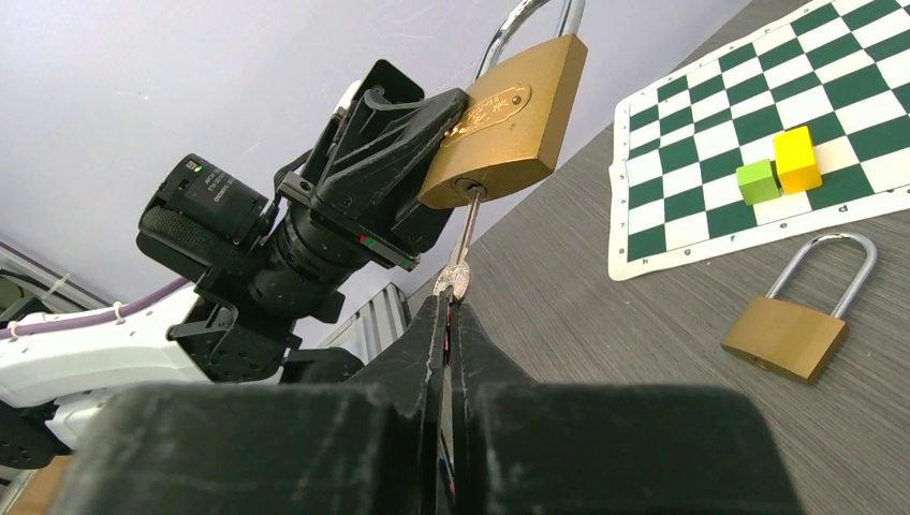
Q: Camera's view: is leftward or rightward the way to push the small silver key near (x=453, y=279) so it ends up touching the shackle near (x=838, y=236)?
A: rightward
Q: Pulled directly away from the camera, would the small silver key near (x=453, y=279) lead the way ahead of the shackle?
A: no
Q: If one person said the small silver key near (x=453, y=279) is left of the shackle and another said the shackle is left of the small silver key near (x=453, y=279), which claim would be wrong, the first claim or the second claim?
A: the second claim
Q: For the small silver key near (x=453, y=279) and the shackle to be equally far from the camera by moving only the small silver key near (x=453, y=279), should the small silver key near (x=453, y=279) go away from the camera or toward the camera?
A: away from the camera
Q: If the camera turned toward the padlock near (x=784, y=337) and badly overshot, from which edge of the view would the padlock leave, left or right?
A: left
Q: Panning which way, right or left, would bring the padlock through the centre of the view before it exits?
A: right
